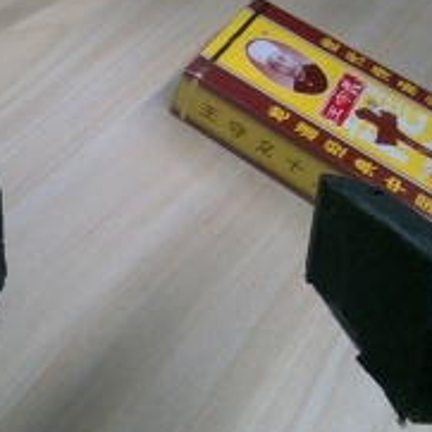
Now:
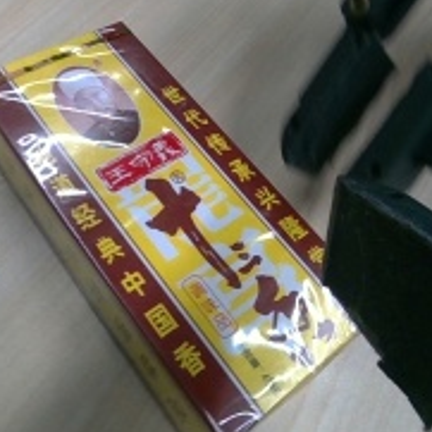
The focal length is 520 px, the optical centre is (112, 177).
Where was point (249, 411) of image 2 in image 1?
hidden
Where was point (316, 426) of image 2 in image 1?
out of view
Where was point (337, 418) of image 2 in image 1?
out of view
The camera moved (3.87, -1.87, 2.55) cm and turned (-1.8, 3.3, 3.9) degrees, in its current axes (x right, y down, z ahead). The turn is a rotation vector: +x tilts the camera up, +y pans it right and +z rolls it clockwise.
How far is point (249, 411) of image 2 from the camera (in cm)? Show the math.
Match in image 1: hidden, so can't triangulate
Depth ≈ 11.6 cm
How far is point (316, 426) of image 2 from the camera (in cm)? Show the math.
Match in image 1: out of view, so can't triangulate
Depth ≈ 14.1 cm
